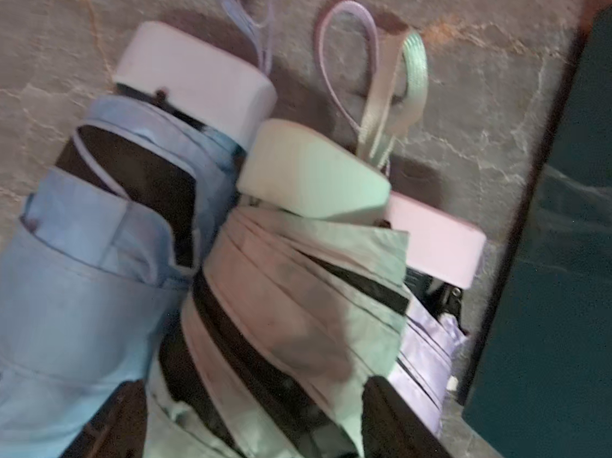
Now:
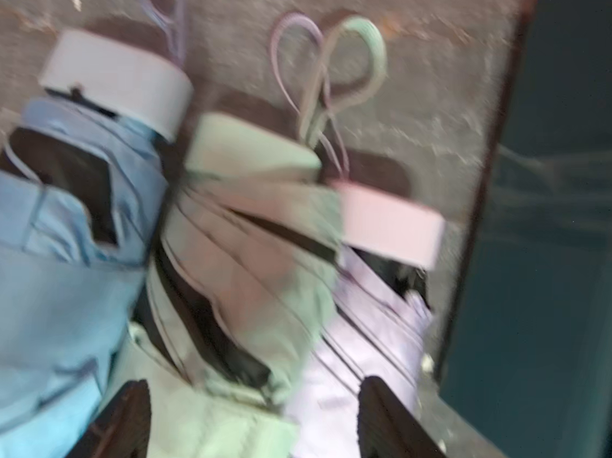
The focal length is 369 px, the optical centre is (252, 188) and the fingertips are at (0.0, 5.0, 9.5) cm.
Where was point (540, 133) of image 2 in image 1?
[598, 160]
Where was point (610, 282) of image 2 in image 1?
out of view
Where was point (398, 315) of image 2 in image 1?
[429, 335]
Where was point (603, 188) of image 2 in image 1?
out of view
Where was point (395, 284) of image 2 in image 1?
[426, 300]
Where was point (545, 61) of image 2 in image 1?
[606, 82]
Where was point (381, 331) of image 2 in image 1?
[411, 351]
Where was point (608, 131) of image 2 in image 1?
out of view
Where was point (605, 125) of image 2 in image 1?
out of view
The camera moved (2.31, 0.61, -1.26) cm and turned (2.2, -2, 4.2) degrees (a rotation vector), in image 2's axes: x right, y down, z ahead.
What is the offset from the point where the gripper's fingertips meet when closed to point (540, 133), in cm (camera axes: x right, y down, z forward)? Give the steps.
In image 1: (598, 160)
Lens distortion: small
Corrected for the turn = (598, 160) rotated by (-2.2, 2, -4.2) degrees = (619, 147)
Shift in x = 619 - 540 = 79 px
Pixels from centre = 619 - 252 = 367 px
Depth = (focal length · move right - pixels from centre · move ahead) / shift = (369 · 2.31 - 367 · (-1.26)) / 79 = (852.39 - (-462.42)) / 79 = 1314.81 / 79 = 16.6 cm
Right of the camera ≈ 13.0 cm
Down from the camera ≈ -2.3 cm
From the fingertips = (right, down, depth) - fingertips = (13.0, -2.3, 16.6) - (0.0, 5.0, 9.5) = (13.0, -7.3, 7.1) cm
Would the fingertips close on that exact spot? no
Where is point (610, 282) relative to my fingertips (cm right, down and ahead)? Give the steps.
In image 1: out of view, so can't triangulate
Depth ≈ 12.6 cm
Right of the camera ≈ 12.3 cm
Down from the camera ≈ 3.0 cm
From the fingertips = (right, down, depth) - fingertips = (12.3, 3.0, 12.6) - (0.0, 5.0, 9.5) = (12.3, -2.0, 3.1) cm
Would the fingertips close on that exact spot? no
